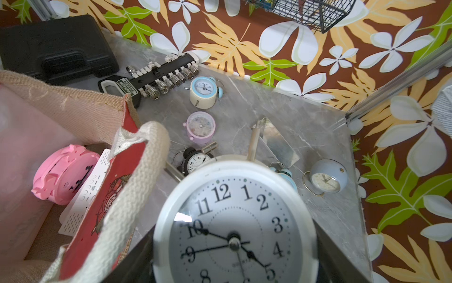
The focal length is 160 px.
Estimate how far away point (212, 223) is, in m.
0.08
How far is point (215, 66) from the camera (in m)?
0.62
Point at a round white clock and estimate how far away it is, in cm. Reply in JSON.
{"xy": [219, 218], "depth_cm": 7.7}
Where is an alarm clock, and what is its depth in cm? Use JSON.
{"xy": [328, 172], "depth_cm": 41.1}
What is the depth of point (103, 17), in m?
0.55
